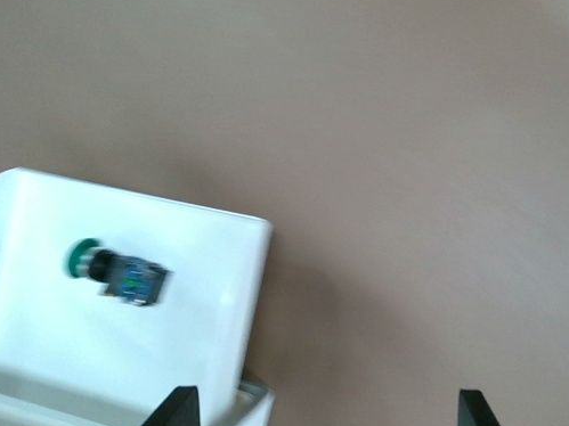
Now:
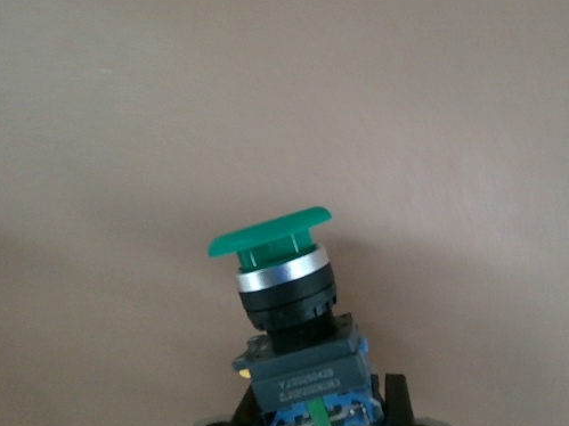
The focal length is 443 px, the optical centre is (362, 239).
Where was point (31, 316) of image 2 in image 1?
[346, 237]
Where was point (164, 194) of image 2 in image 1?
[454, 197]
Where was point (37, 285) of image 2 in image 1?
[356, 220]
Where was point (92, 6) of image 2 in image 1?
[452, 76]
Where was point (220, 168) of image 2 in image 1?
[493, 194]
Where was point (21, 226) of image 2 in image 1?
[360, 183]
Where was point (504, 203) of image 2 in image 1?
out of view
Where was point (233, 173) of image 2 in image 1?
[499, 200]
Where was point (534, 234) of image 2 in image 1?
out of view
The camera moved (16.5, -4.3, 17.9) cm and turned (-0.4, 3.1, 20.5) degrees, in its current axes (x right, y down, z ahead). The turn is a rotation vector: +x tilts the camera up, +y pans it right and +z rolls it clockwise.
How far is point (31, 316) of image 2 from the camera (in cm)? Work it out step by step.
In image 1: (346, 237)
Lens distortion: small
Without the rotation = (346, 237) rotated by (0.4, -3.1, -20.5) degrees = (322, 244)
Disparity in x = 322 - 31 = 291 px
Pixels from centre = 322 - 362 = -40 px
Depth = (focal length · move right - pixels from centre · move ahead) / disparity = (443 · 16.5 - (-40) · 17.9) / 291 = (7309.5 - (-716)) / 291 = 8025.5 / 291 = 27.6 cm
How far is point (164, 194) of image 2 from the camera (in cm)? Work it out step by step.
In image 1: (454, 197)
Lens distortion: small
Without the rotation = (454, 197) rotated by (0.4, -3.1, -20.5) degrees = (409, 169)
Disparity in x = 409 - 164 = 245 px
Pixels from centre = 409 - 362 = 47 px
Depth = (focal length · move right - pixels from centre · move ahead) / disparity = (443 · 16.5 - 47 · 17.9) / 245 = (7309.5 - 841.3) / 245 = 6468.2 / 245 = 26.4 cm
